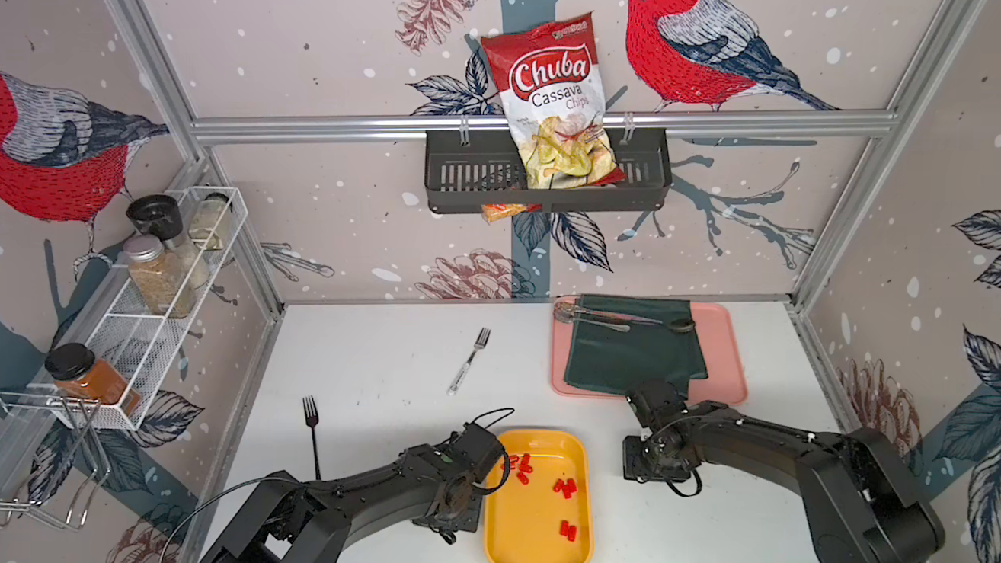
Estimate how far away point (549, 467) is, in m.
0.969
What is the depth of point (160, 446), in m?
0.893
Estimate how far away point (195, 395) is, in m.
0.993
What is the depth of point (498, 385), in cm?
108.4
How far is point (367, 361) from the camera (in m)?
1.120
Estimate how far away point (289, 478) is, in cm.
50.0
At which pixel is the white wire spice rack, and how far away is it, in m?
(155, 302), 0.750 m
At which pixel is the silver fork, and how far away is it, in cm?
(486, 334), 116.2 cm
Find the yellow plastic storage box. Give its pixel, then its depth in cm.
(540, 525), 89.7 cm
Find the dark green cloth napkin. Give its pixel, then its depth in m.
(602, 357), 1.128 m
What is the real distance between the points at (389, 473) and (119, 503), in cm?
49.3
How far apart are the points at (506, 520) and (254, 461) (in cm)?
46.6
